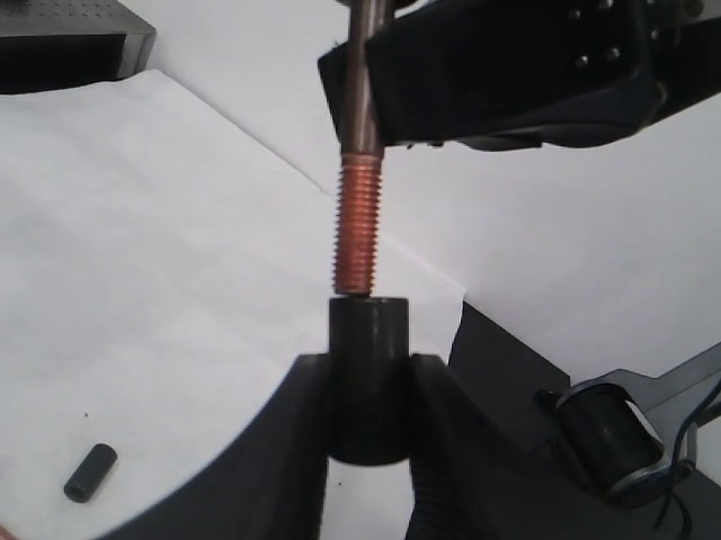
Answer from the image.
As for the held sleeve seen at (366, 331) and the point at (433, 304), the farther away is the point at (433, 304).
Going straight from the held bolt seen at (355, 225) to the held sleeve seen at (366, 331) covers one inch.
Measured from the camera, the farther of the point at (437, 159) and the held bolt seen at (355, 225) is the point at (437, 159).
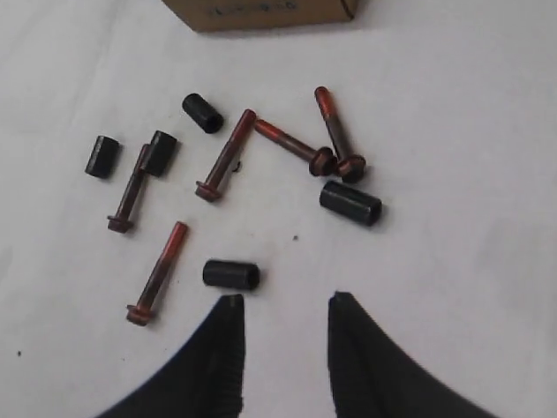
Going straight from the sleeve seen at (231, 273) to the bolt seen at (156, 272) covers three inches.
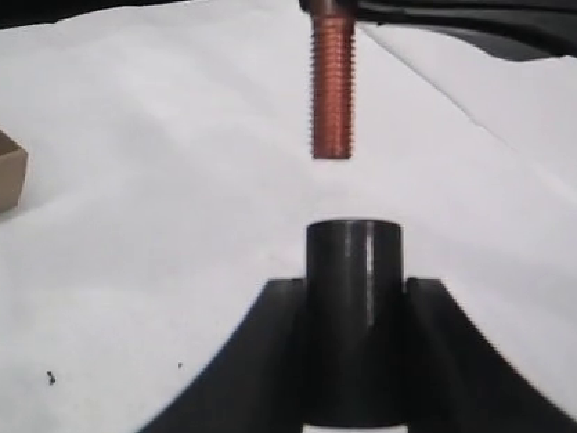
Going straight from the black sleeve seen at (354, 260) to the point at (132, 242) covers fifteen inches.
